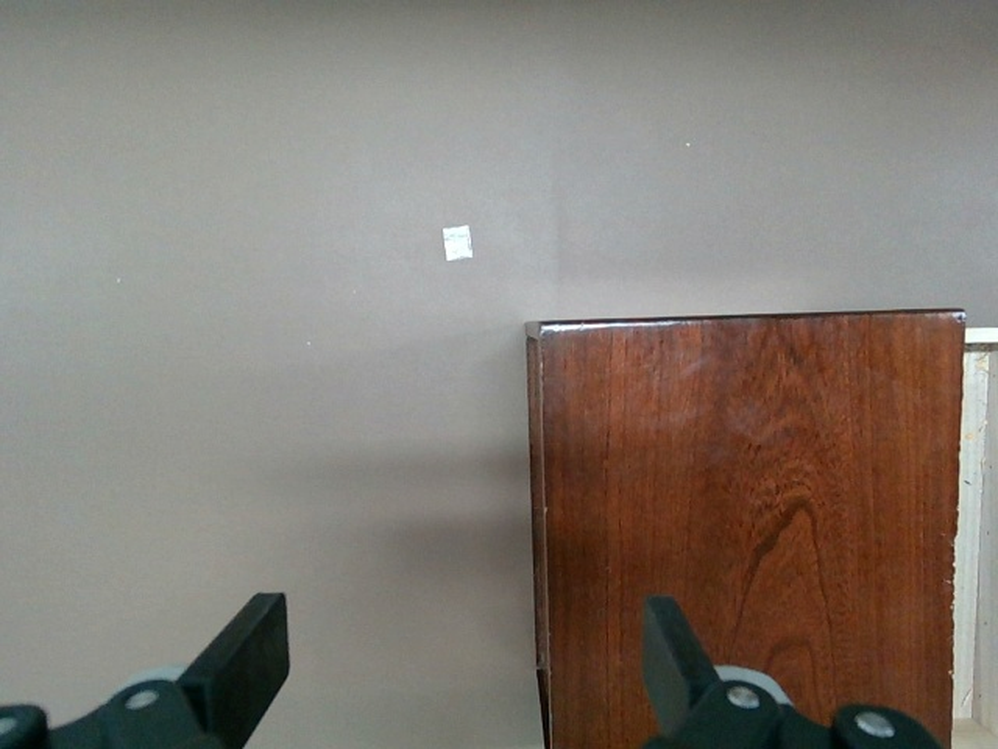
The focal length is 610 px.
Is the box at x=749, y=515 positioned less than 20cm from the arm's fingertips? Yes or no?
no
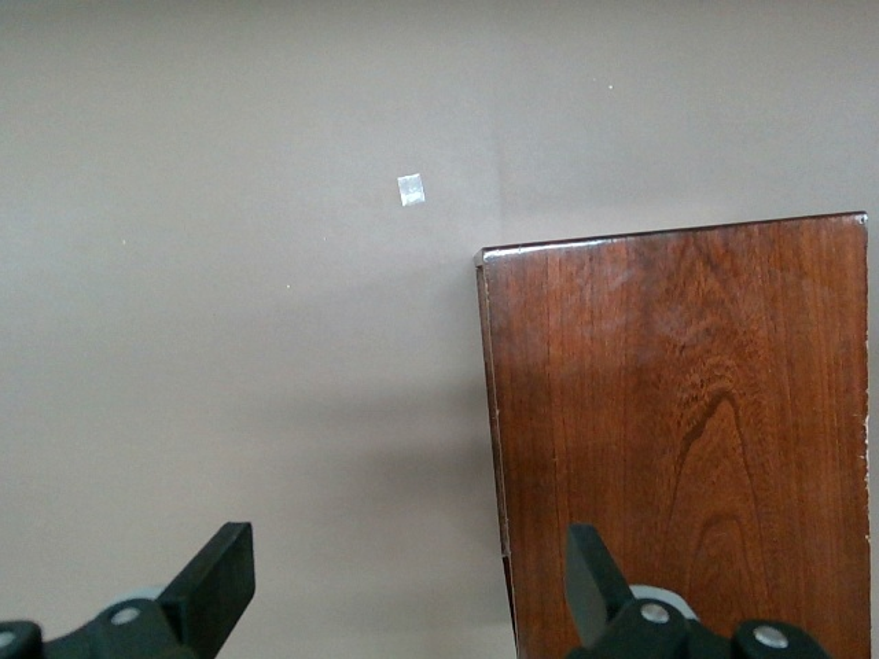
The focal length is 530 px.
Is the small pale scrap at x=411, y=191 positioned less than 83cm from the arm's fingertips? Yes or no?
yes
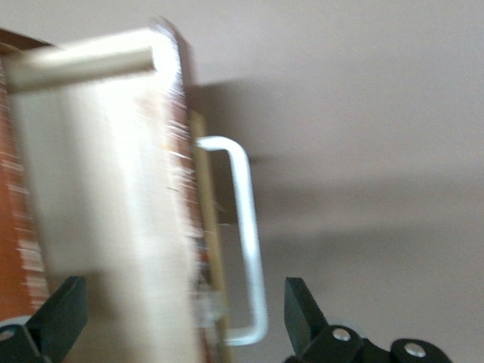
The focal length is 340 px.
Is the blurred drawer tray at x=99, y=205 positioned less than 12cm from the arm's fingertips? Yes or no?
no
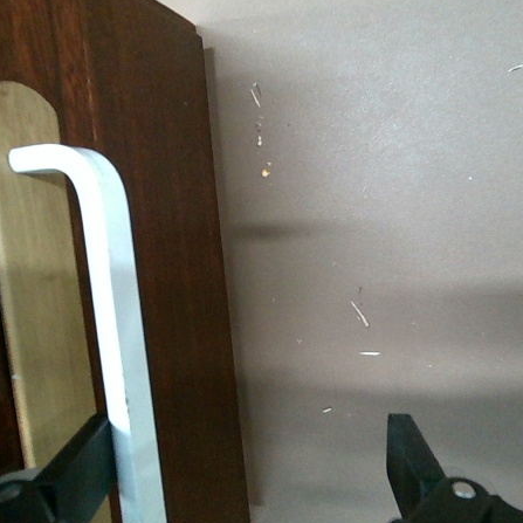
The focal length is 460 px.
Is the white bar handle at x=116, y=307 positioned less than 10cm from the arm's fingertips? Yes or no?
yes
